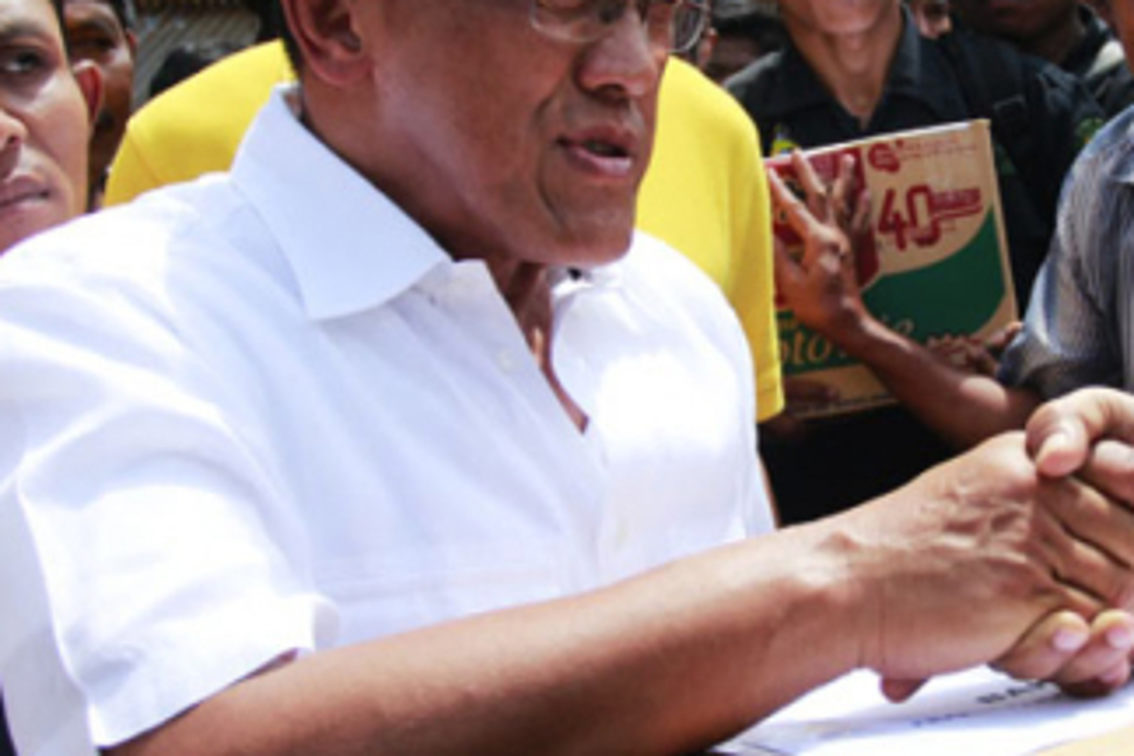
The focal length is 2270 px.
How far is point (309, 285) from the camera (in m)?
0.97
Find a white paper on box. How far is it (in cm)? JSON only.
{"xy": [1051, 719], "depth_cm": 84.7}
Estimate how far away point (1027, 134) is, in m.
1.74
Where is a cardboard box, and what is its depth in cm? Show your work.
Location: (908, 257)
Opposite edges: (831, 414), (974, 120)
Span in pixels = √((974 - 831)² + (414 - 120)²) = 327 px
True span ≈ 22.0 cm
Depth = focal length × true span / span in pixels = 2270 × 22.0 / 327 = 152.7 cm
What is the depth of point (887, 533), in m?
0.92
